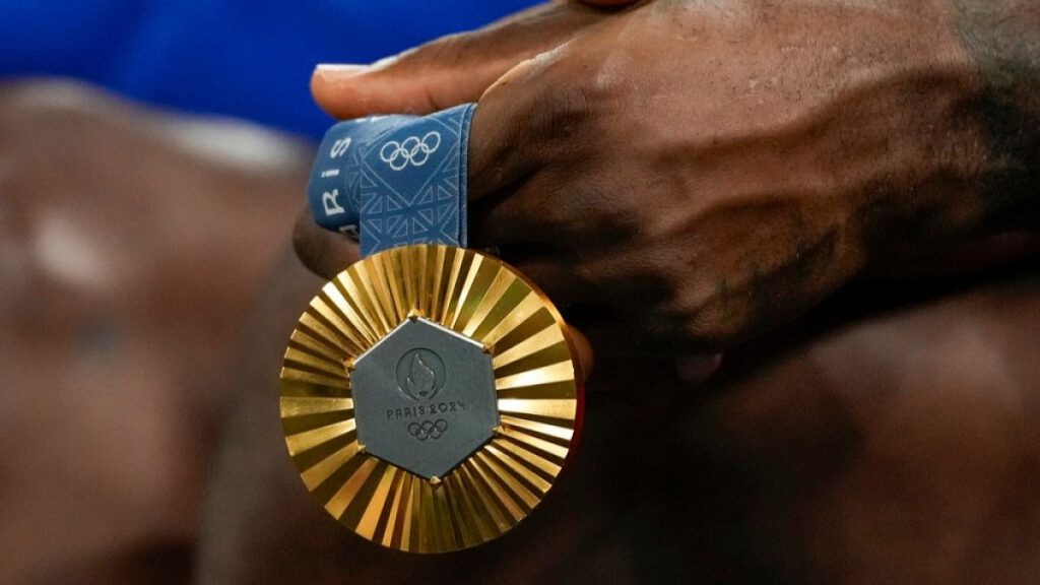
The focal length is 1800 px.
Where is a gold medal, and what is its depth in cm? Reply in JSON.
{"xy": [431, 399], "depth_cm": 49.1}
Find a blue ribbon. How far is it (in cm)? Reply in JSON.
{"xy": [394, 179], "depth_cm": 52.5}
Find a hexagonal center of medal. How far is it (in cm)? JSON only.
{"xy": [424, 398], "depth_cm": 49.2}
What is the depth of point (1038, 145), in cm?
55.2
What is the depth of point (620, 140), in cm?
50.8
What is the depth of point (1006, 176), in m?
0.553
